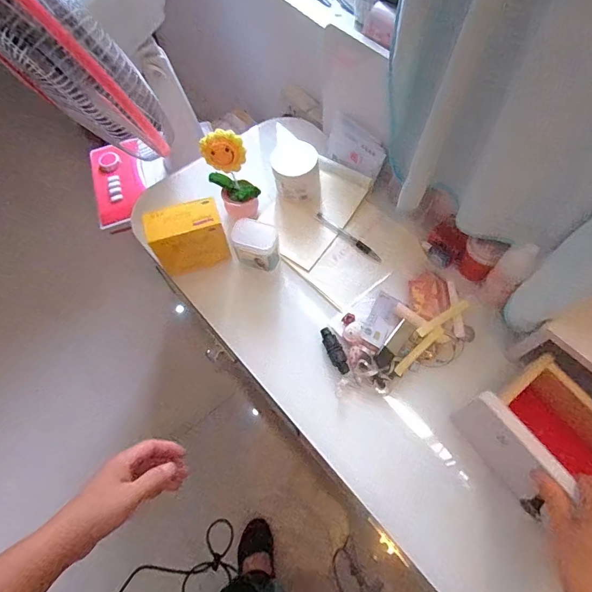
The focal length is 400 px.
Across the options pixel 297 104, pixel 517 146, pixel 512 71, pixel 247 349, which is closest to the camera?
pixel 512 71

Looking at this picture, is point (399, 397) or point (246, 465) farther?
point (246, 465)

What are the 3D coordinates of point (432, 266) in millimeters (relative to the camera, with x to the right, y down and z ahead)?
(218, -47, 619)

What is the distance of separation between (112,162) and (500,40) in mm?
817

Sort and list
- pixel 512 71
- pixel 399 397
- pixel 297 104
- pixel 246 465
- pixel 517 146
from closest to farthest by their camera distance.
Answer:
pixel 512 71
pixel 517 146
pixel 399 397
pixel 297 104
pixel 246 465

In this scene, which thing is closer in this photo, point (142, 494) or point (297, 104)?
point (142, 494)

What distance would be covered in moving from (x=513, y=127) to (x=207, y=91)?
91.0cm

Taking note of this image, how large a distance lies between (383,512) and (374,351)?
19.7 cm

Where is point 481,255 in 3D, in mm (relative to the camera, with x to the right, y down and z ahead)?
(275, -60, 567)

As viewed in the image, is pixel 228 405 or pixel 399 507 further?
pixel 228 405

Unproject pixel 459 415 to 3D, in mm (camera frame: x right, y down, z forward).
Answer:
(222, 160, 538)

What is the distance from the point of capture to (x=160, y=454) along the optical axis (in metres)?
0.481

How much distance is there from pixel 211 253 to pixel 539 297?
459 mm

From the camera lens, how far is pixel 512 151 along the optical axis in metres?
0.433

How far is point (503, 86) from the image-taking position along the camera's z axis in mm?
387

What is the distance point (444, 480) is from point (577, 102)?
455 mm

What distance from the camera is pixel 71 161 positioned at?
0.879 metres

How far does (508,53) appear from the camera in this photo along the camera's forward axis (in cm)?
36.0

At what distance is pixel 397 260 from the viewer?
63.1cm

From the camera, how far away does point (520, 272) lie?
0.513m

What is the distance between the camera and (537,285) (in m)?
0.482

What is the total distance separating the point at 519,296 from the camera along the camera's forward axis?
508 mm

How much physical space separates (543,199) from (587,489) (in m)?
0.306
